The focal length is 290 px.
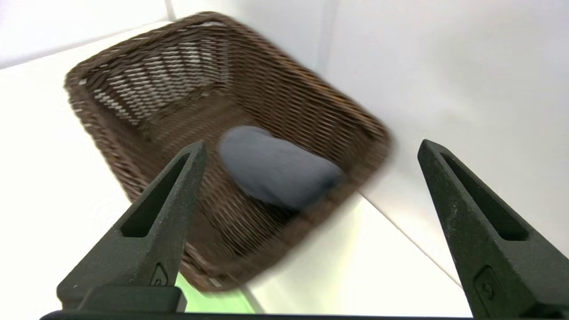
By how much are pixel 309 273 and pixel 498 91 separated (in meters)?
0.22

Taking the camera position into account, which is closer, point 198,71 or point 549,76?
point 549,76

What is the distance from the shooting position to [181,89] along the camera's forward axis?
0.38m

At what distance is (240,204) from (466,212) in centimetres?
24.9

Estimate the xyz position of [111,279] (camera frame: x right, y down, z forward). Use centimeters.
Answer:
(-3.9, 2.6, 6.4)

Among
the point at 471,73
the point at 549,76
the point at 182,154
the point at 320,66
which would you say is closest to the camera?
the point at 182,154

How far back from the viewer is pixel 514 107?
167 mm

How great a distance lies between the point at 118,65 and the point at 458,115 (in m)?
0.34

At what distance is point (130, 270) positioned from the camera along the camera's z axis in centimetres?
6.5

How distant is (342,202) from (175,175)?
0.455 ft

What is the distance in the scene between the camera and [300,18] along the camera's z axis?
10.65 inches

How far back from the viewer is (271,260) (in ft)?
0.61

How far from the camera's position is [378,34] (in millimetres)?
214

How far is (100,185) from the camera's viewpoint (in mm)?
332

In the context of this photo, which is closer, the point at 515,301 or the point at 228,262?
the point at 515,301

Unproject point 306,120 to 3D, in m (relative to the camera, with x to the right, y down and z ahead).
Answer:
(0.022, -0.044, 0.311)

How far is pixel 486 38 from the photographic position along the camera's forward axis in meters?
0.16

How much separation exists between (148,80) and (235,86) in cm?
10.7

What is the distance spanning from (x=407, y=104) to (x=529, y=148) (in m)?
0.08

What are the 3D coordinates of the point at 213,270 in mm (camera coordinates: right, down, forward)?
(-46, 68, 181)

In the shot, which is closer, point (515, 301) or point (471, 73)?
point (515, 301)

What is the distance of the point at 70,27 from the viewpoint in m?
0.47

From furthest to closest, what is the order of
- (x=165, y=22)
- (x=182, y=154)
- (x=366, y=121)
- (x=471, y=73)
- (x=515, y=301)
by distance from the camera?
(x=165, y=22) > (x=366, y=121) > (x=471, y=73) > (x=182, y=154) > (x=515, y=301)
